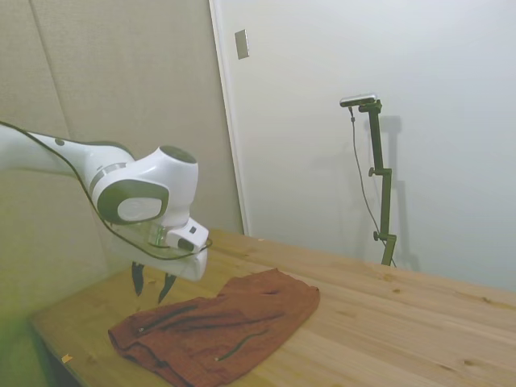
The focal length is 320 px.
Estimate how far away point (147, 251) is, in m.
0.64
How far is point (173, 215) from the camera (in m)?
0.58
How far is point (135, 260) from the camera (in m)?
0.65
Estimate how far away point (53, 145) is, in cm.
50.9
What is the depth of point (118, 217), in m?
0.50
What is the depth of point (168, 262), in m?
0.64
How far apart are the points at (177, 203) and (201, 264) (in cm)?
13.9
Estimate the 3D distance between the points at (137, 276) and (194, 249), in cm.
17.1
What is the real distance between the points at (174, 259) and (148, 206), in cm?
16.3
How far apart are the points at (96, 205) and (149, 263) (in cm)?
19.6
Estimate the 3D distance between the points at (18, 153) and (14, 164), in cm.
1.7
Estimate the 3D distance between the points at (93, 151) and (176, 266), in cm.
26.8
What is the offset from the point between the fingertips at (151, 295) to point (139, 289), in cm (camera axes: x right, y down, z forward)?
-1.9, -1.8, -1.7
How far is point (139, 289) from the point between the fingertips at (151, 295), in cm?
3.3
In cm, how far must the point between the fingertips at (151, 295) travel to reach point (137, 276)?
6.1
